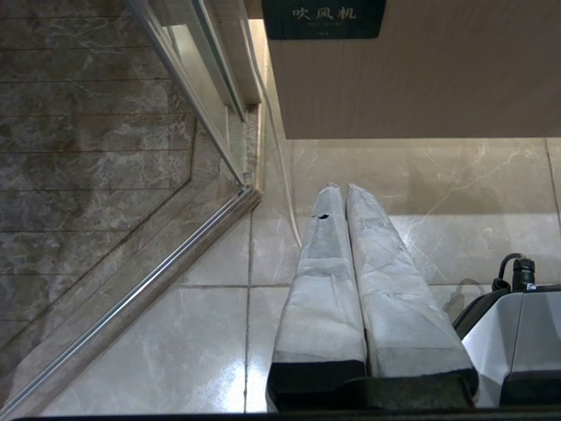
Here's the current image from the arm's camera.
Tell me the distance from the viewpoint to the surface at (45,237). 73.3 cm
Tell me the distance from the viewpoint to the surface at (225,331). 68.0 cm
Tell me the distance from the viewpoint to the surface at (25,324). 69.9 cm
Tell me the distance from the viewpoint to the surface at (219,171). 73.7 cm
Tell me the distance from the viewpoint to the surface at (200,62). 48.9 cm
Tell me the distance from the viewpoint to the surface at (120,222). 72.9 cm
So how far away from us is the surface at (437,155) in this picture? 73.6 cm
In the actual world, the surface at (225,331) is how far from the surface at (120,222)? 28.1 cm
